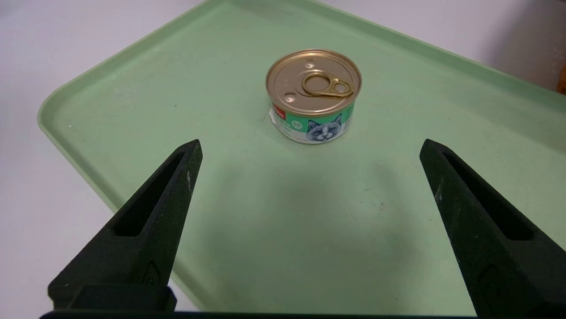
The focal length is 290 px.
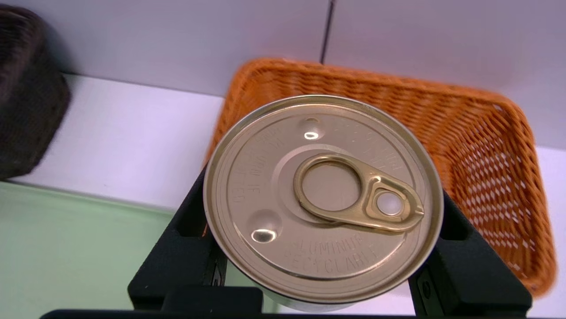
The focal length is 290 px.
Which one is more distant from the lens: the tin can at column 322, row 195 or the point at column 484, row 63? the point at column 484, row 63
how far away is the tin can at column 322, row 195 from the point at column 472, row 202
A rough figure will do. approximately 11 in
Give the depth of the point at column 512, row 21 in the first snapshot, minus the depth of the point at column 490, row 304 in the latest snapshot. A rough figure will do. 9 in
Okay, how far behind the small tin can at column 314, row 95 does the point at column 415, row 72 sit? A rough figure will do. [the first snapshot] approximately 2 in
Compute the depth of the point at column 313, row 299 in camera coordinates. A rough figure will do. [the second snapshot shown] approximately 3 in
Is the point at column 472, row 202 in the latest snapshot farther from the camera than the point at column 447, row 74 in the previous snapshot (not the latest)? yes
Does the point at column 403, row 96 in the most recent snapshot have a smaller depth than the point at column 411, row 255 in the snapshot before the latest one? no
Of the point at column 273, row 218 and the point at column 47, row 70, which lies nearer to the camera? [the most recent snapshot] the point at column 273, row 218
